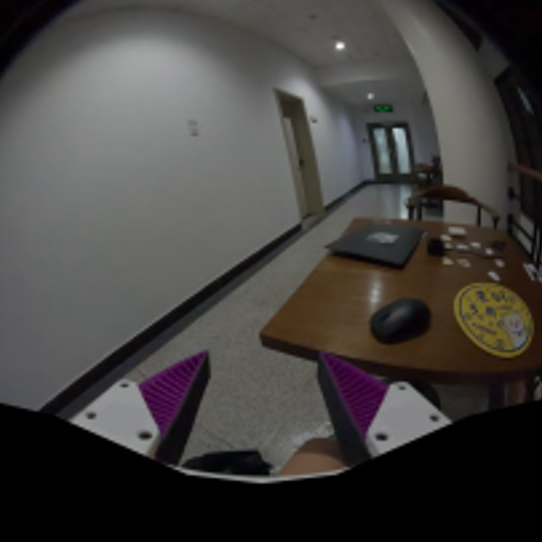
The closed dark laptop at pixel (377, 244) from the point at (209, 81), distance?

219.6cm

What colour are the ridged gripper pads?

Purple

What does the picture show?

A gripper is held in a hallway beside a wooden table with a mouse, a flat dark laptop-like object and a round yellow printed mat on it.

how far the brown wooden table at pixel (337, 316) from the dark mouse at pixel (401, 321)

11.9cm

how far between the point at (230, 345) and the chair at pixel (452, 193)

182.7cm

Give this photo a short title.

Gripper beside a hallway table

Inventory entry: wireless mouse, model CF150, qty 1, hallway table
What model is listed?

CF150

